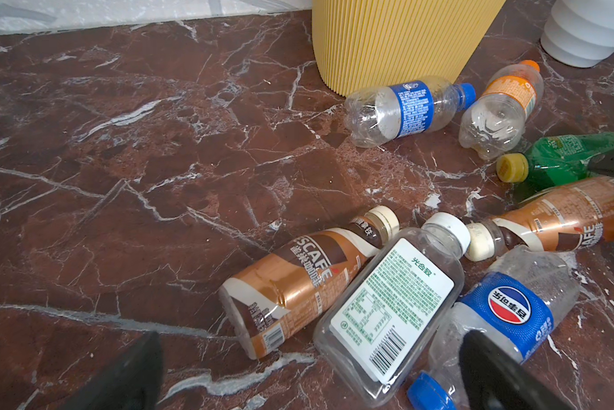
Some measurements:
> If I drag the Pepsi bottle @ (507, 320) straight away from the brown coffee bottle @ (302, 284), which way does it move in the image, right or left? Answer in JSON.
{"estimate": "right"}
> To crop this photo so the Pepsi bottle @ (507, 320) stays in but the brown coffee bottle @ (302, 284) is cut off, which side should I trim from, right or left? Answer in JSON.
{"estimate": "left"}
